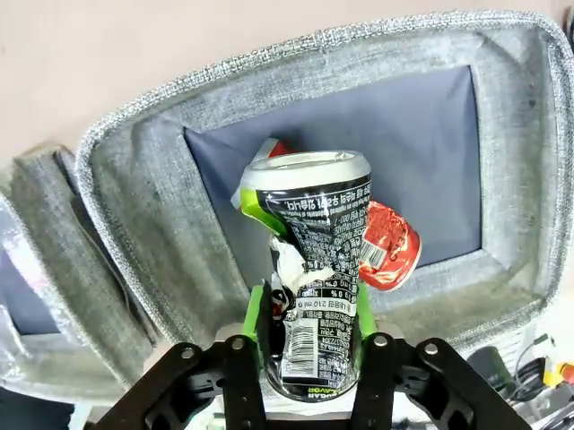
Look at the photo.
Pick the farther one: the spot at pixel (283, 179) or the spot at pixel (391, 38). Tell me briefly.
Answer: Probably the spot at pixel (391, 38).
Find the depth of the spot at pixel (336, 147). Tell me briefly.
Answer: I'd estimate 8.5 inches.
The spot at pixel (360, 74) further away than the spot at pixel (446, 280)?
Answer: no
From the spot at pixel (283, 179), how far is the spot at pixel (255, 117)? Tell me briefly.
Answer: About 4.0 inches, straight-line.
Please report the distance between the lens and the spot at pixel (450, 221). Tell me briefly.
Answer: Approximately 9.5 inches.
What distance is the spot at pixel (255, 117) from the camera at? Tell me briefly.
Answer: 8.0 inches.
